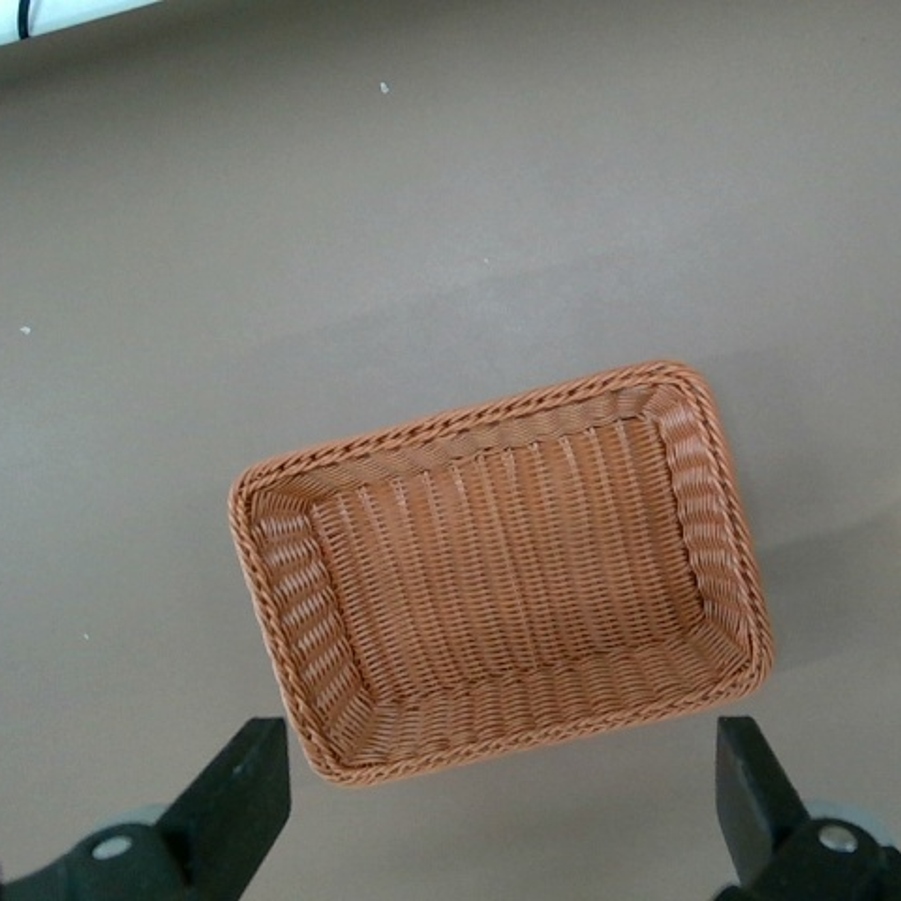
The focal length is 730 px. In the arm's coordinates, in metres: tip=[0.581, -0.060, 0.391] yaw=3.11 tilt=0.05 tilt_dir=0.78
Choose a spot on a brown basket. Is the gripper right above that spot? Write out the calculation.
Brown basket: at (513, 573)
Spot straight below the gripper: (554, 477)
Offset right in the picture ≈ -0.034 m
Offset up in the picture ≈ -0.074 m
Picture right, in the arm's axes = (cos(yaw), sin(yaw)) = (cos(3.11), sin(3.11)) = (-1.000, 0.032)
Picture up, in the arm's axes = (-sin(yaw), cos(yaw)) = (-0.032, -1.000)
Move = offset right × picture right + offset up × picture up = -0.034 × (-1.000, 0.032) + (-0.074) × (-0.032, -1.000) = (0.036, 0.073) m
Target = tip + move = (0.581, -0.060) + (0.036, 0.073) = (0.617, 0.013) m
Length of the move = √(0.036² + 0.073²) = 0.081 m
Lined up (within 0.02 m)? 0.081 ≥ 0.02, so no
